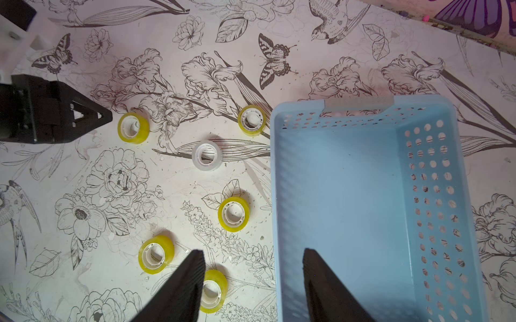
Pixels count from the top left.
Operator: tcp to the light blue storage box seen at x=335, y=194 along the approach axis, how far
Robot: 16.6 centimetres.
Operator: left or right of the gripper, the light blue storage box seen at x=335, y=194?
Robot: Right.
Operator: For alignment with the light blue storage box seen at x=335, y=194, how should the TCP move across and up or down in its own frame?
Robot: 12.6 centimetres right; 8.5 centimetres down.
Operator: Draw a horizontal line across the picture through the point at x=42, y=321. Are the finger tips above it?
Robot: Yes.
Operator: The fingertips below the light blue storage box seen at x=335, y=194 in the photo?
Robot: Yes.
